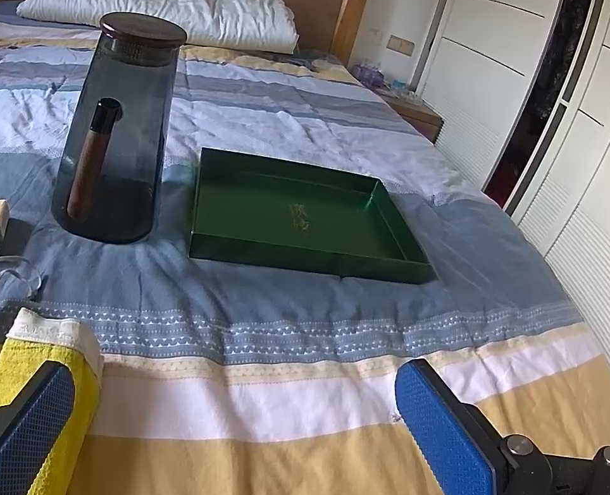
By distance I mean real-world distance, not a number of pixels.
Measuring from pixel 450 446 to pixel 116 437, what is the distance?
24.0cm

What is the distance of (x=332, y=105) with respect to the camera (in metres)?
1.064

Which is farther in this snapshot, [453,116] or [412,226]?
[453,116]

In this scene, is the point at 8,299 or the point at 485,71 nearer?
the point at 8,299

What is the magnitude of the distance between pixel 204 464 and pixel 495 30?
6.576ft

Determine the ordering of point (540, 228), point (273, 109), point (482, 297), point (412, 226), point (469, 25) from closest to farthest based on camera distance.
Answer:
point (482, 297) → point (412, 226) → point (273, 109) → point (540, 228) → point (469, 25)

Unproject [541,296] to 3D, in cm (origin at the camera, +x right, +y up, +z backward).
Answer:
(41.1, -8.0, -58.1)

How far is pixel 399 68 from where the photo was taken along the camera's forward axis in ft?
6.686

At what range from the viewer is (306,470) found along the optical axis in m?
0.266

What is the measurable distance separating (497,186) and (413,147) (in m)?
1.005

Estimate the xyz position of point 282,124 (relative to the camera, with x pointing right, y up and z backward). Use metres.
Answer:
(-0.043, 0.263, -0.820)

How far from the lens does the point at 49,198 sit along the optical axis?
1.325 feet

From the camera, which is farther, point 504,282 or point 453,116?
point 453,116

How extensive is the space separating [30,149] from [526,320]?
0.788 m

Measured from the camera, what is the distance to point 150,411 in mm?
258

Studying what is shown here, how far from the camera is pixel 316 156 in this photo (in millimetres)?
720

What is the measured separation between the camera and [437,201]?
0.730 meters

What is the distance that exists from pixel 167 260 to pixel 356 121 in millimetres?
751

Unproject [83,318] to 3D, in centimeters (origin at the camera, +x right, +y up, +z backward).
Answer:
(-18.7, -6.2, -29.6)

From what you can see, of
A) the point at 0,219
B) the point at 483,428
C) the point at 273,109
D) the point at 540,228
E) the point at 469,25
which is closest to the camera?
the point at 483,428

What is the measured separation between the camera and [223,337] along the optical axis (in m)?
0.340

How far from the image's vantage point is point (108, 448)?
22.3cm

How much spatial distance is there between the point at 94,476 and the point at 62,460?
0.031 m
